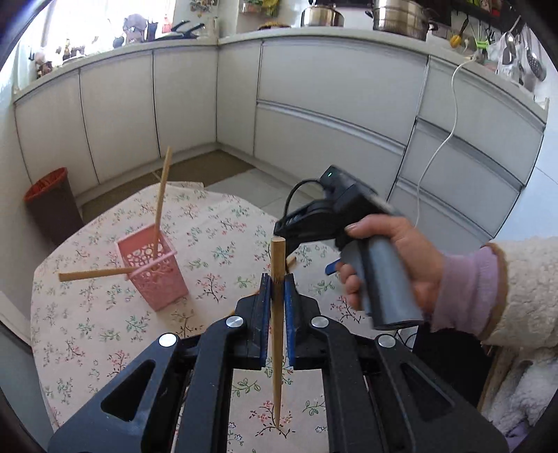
Less than 13 cm between the lens and the spot at pixel 234,294?
Answer: no
I'm wondering how far the spot at pixel 304,105 is from the spot at pixel 234,294.
Answer: 78.1 cm
Camera-to-spot at pixel 461,207 range?
Answer: 51.3 cm
Would you say the spot at pixel 263,143 lies more than 300 cm from where the camera is?
Answer: no
